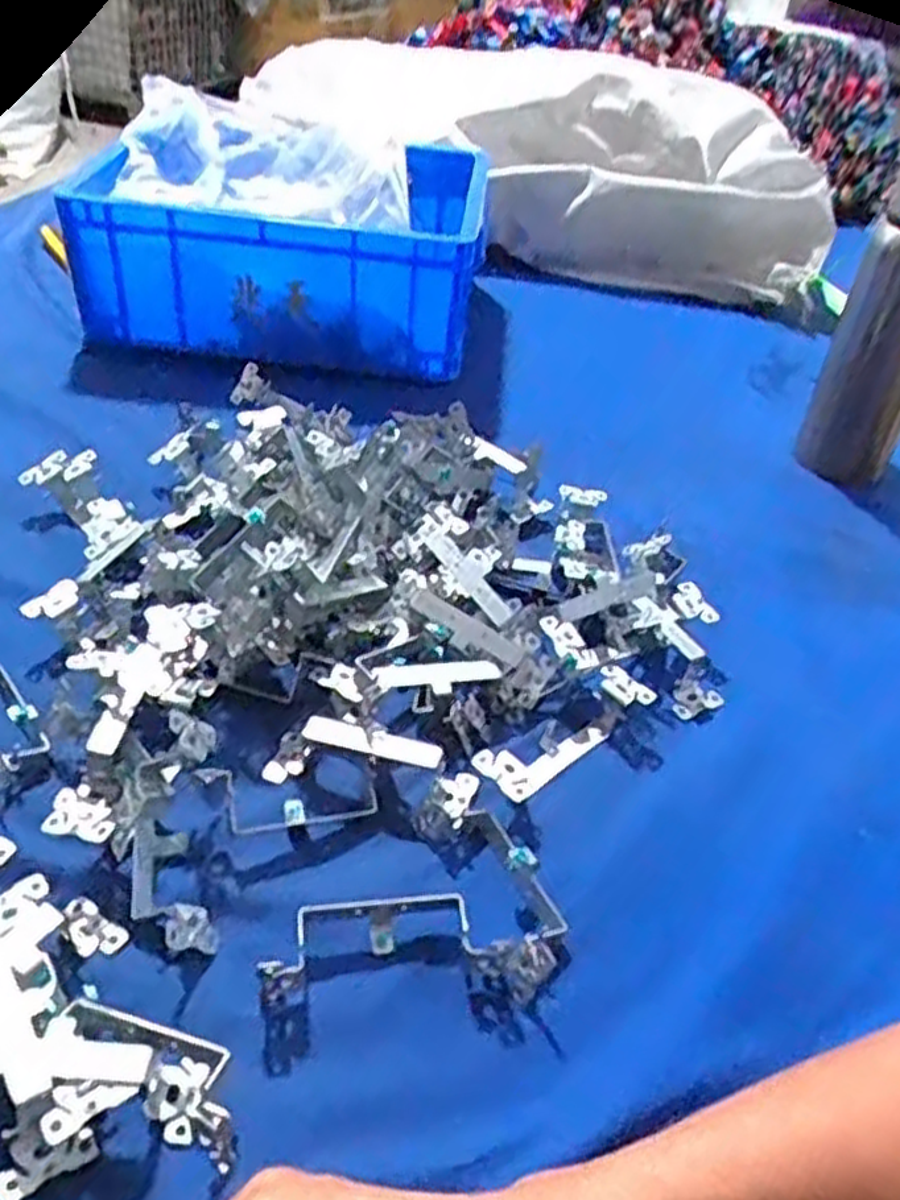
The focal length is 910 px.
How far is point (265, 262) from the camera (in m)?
0.765
